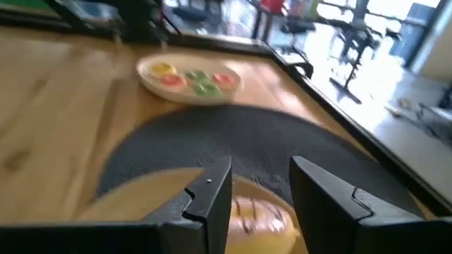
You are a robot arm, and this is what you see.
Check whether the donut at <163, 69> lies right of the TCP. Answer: no
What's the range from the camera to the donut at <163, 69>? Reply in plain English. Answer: Depth: 49.4 cm.
